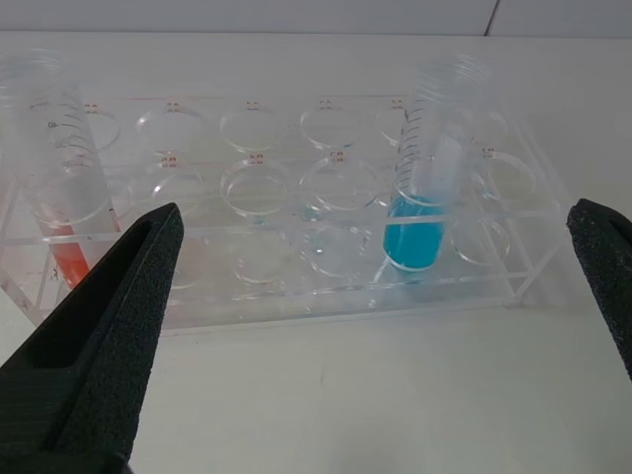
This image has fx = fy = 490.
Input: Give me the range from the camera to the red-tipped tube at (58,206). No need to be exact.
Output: 19 cm
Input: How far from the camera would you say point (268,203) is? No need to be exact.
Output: 29 cm
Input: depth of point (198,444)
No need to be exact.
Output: 22 cm
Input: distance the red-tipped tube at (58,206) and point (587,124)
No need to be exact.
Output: 37 cm
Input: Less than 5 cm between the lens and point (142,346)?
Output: no
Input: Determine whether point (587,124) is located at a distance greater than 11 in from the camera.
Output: yes
